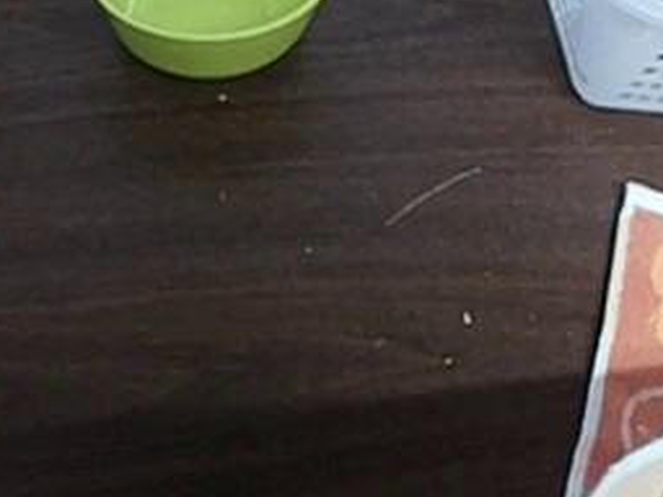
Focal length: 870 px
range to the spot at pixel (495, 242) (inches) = 14.8
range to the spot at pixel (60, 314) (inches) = 13.3
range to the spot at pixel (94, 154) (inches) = 14.9
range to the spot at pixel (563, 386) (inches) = 13.6
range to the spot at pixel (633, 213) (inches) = 15.5
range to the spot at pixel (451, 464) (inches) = 12.7
